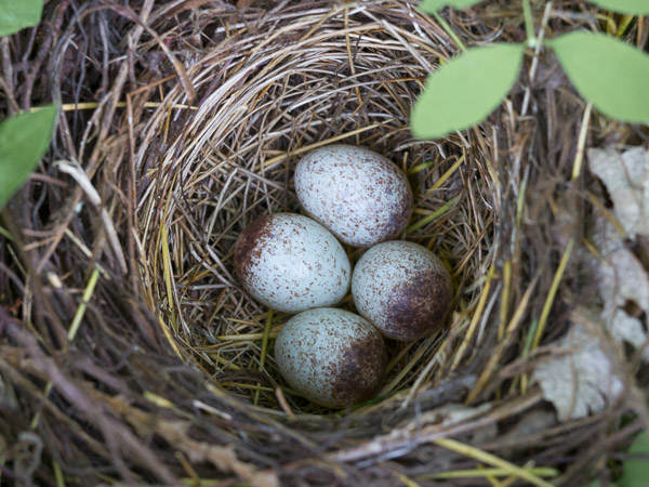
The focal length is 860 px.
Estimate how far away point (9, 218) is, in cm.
13.2
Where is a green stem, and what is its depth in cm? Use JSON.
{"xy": [449, 30], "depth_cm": 14.3}
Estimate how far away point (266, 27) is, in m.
0.160
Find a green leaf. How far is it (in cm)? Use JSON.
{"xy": [465, 90], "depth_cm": 11.7}
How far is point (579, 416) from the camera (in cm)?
12.1
